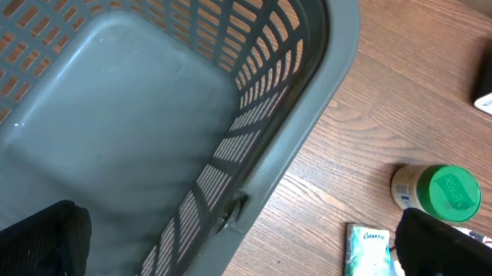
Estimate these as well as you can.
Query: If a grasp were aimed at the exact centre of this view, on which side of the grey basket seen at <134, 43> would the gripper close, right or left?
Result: Right.
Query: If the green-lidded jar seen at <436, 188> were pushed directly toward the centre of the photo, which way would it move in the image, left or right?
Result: Left.
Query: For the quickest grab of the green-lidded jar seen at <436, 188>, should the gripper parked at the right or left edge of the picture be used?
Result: Right.
